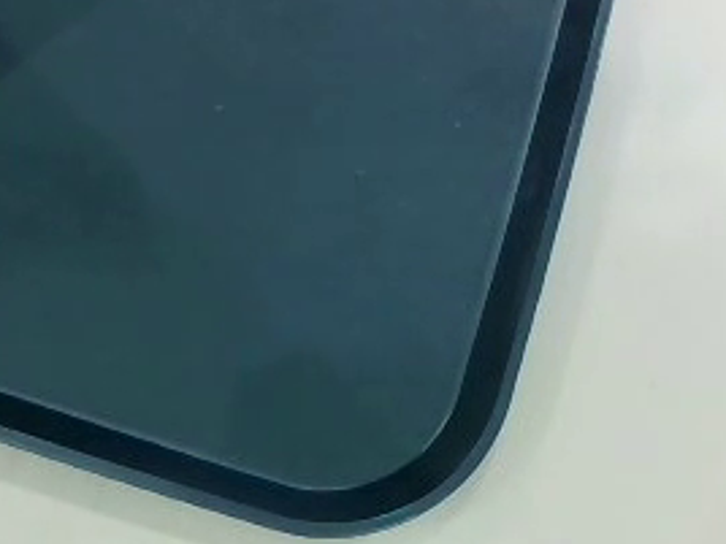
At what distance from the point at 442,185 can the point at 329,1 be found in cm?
7.6

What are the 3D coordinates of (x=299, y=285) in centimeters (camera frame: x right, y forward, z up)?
(-2.0, 31.3, -0.4)

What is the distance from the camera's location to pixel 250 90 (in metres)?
0.321

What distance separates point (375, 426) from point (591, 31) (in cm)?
15.9

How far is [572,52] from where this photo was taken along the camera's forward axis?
0.340 metres

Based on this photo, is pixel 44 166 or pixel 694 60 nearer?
pixel 44 166

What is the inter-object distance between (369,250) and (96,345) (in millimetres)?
93

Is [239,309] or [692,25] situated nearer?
[239,309]

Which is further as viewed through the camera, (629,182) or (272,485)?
(629,182)

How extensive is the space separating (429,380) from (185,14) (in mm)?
148

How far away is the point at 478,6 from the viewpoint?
0.342 metres

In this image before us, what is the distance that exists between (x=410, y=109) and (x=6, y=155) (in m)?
0.135

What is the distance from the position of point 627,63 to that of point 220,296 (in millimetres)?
174

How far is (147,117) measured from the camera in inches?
12.34

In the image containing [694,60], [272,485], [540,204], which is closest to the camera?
[272,485]

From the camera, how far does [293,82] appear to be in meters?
0.325

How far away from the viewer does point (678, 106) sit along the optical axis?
1.164 ft

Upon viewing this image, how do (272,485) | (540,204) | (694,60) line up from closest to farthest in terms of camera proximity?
(272,485)
(540,204)
(694,60)

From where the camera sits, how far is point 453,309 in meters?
0.320

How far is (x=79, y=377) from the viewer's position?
0.295m

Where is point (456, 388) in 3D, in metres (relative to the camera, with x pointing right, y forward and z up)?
(0.031, 0.316, -0.038)

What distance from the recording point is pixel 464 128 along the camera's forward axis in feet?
1.092

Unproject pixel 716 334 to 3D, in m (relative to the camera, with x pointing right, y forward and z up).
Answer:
(0.129, 0.342, -0.021)
